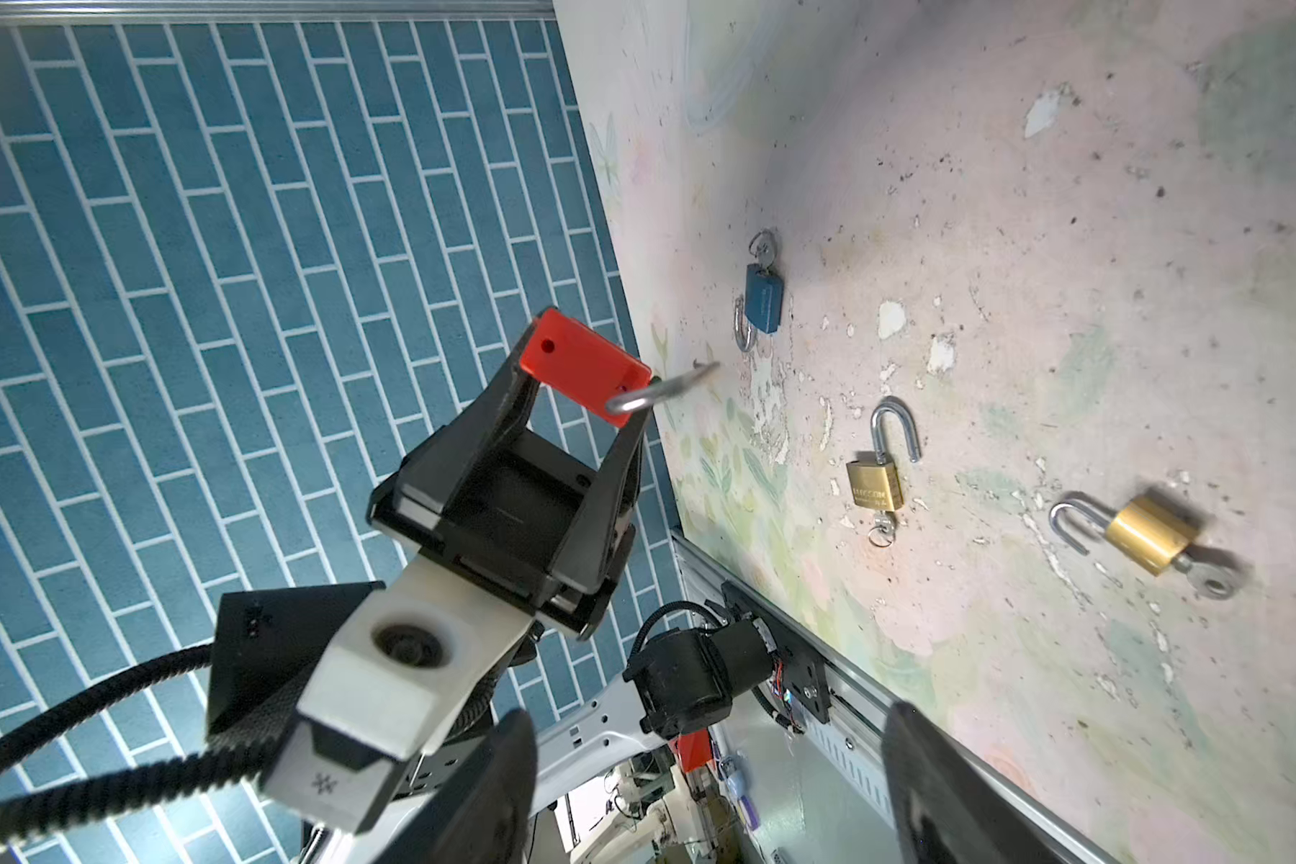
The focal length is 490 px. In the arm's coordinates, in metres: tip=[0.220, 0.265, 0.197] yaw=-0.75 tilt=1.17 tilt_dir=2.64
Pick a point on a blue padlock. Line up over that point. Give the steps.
Blue padlock: at (765, 286)
Where the gripper would land: (1227, 464)
Error right in the picture ~ -0.241 m
Error up in the picture ~ -0.032 m, after correcting for the viewing angle (in raw pixels, the point is above the landing spot)
Picture right, in the arm's axes = (cos(yaw), sin(yaw)) = (cos(-0.75), sin(-0.75)) = (0.732, -0.682)
Picture up, in the arm's axes = (-sin(yaw), cos(yaw)) = (0.682, 0.732)
Move = error right * picture right + error up * picture up = -0.241 * (0.732, -0.682) + (-0.032) * (0.682, 0.732) = (-0.198, 0.141) m
Target = tip + move = (0.220, 0.265) + (-0.198, 0.141) = (0.022, 0.406) m
Length of the move = sqrt((-0.198)**2 + 0.141**2) = 0.243 m
Already lined up (within 0.02 m)? 0.243 >= 0.02, so no
